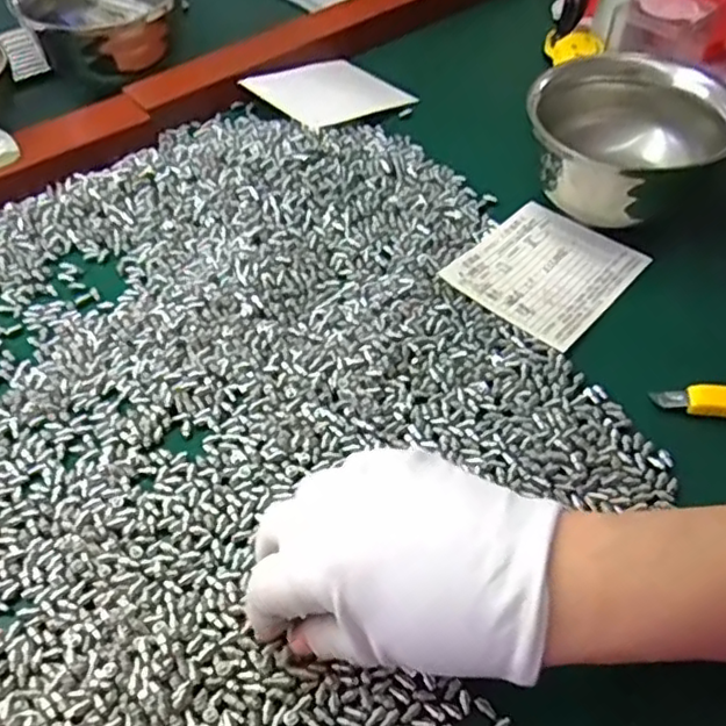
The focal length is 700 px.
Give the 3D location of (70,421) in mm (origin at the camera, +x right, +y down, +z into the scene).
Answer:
(-155, 32, 373)

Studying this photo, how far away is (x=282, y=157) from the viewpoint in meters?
0.492

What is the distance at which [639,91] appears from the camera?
48.2 centimetres

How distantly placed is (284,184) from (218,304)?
10.8 cm

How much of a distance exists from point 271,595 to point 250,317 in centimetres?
20.2

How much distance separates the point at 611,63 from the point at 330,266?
215 millimetres

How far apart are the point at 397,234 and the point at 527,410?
16.1 centimetres

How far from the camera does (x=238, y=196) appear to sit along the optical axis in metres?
0.484

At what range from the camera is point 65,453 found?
35.9cm

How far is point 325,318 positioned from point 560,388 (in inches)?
5.48

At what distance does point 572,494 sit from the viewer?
336mm

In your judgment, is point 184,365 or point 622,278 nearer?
point 184,365

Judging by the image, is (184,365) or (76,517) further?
(184,365)

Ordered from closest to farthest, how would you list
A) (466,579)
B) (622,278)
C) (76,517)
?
1. (466,579)
2. (76,517)
3. (622,278)

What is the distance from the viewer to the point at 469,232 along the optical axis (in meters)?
0.473

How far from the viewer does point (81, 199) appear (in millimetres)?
486

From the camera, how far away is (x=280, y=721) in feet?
0.861

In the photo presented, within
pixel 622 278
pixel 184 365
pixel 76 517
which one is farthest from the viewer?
pixel 622 278

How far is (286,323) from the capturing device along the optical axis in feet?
1.366

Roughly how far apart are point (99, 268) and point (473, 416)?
256mm

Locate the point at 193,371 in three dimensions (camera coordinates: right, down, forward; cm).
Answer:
(-9.2, 0.7, 38.6)

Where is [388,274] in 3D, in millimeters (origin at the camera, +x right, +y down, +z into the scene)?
(16, -51, 444)

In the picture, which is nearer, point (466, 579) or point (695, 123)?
point (466, 579)
